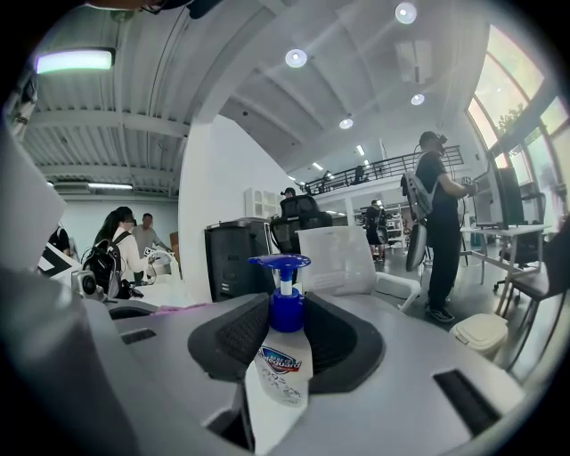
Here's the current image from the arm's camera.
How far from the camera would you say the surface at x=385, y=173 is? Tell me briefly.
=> In camera coordinates, the surface at x=385, y=173 has a depth of 12.9 feet.
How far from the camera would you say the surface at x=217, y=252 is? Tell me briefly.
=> In camera coordinates, the surface at x=217, y=252 has a depth of 3.9 feet.
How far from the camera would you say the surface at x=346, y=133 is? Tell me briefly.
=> In camera coordinates, the surface at x=346, y=133 has a depth of 14.6 feet.
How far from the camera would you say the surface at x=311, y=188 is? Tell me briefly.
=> In camera coordinates, the surface at x=311, y=188 has a depth of 19.4 feet.
